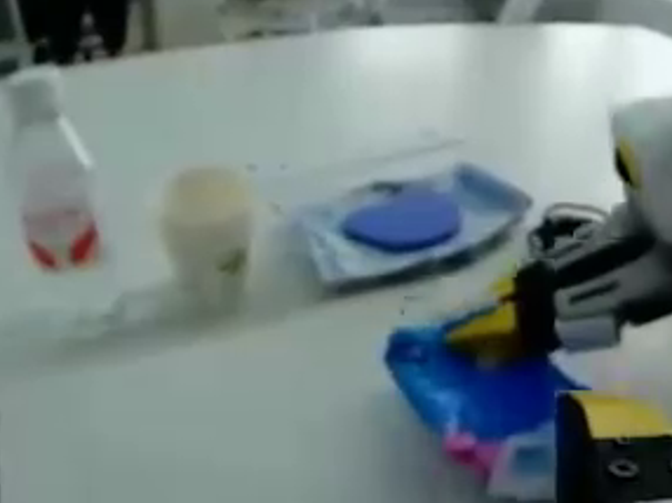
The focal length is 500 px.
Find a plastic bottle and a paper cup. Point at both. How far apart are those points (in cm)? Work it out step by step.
Plastic bottle: at (52, 165), depth ≈ 25.8 cm
Paper cup: at (210, 200), depth ≈ 32.1 cm
Offset across the image ≈ 8.4 cm
Depth offset = 32.1 - 25.8 = 6.3 cm
Straight-line distance = √(offset across the image² + depth offset²) = √(8.4² + 6.3²) = 10.5 cm
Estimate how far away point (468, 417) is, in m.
0.20
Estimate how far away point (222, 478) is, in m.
0.23
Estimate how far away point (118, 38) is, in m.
2.10
